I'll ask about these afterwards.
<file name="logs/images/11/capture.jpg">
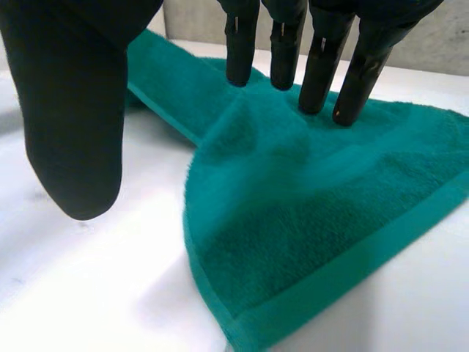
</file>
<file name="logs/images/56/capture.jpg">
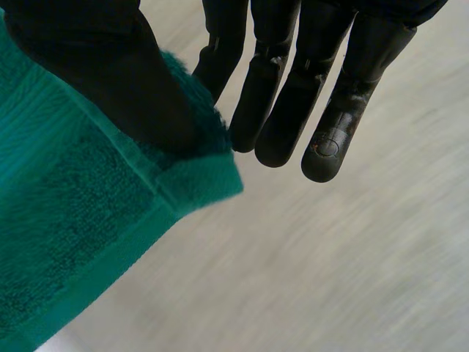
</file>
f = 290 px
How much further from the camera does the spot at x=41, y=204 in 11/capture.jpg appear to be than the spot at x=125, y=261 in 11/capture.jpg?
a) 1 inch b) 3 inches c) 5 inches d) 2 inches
d)
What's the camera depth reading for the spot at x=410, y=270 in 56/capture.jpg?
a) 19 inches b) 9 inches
a)
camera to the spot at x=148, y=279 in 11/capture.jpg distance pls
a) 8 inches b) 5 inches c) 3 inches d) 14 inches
a)
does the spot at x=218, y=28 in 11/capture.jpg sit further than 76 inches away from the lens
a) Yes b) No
b)
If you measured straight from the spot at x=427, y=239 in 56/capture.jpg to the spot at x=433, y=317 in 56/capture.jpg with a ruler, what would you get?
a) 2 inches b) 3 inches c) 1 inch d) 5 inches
d)
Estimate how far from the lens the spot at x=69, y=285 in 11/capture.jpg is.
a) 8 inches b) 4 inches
a)
